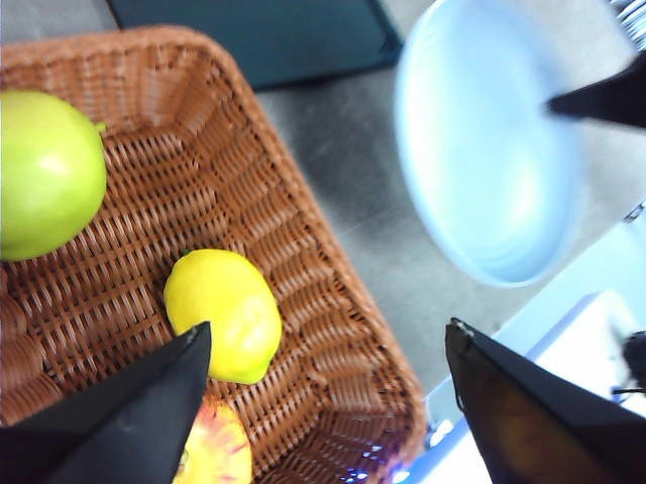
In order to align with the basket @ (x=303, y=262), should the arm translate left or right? Left
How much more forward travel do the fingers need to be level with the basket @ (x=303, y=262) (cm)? Around 15.6 centimeters
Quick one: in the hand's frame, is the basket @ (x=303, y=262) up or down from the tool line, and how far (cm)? 4.3 centimeters down
